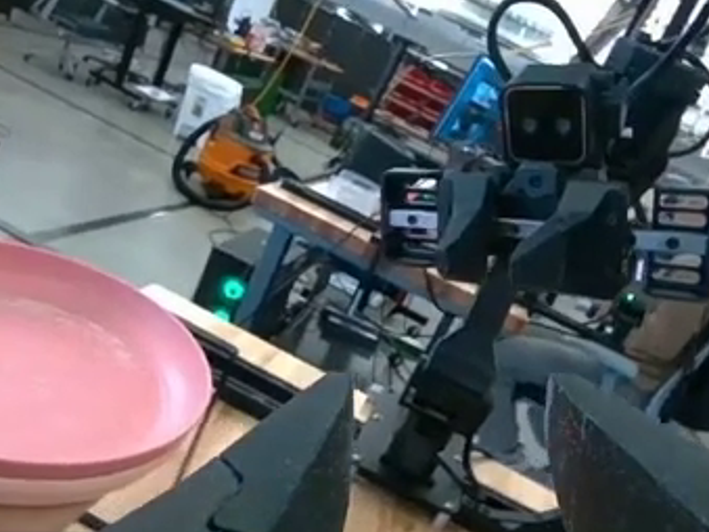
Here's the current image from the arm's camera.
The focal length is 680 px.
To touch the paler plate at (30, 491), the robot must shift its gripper 17 centimeters left, 12 centimeters down and 14 centimeters forward.
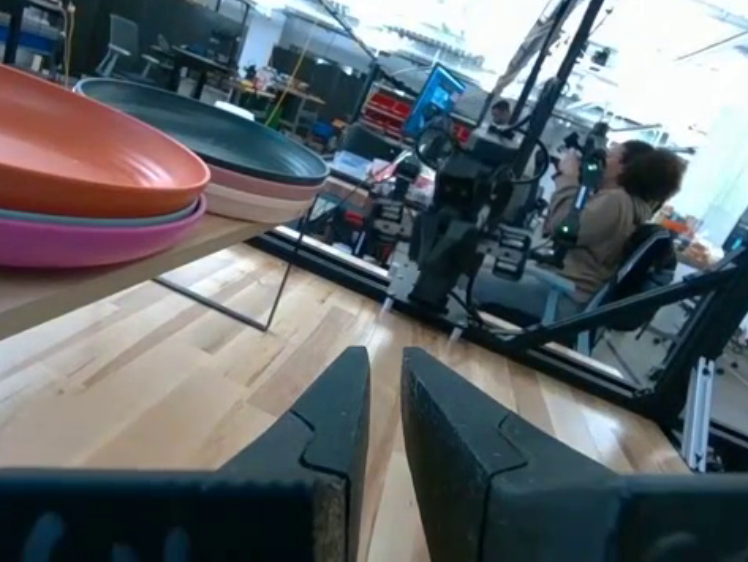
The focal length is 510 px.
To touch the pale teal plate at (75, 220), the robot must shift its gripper 11 centimeters left, 1 centimeter up and 8 centimeters forward.
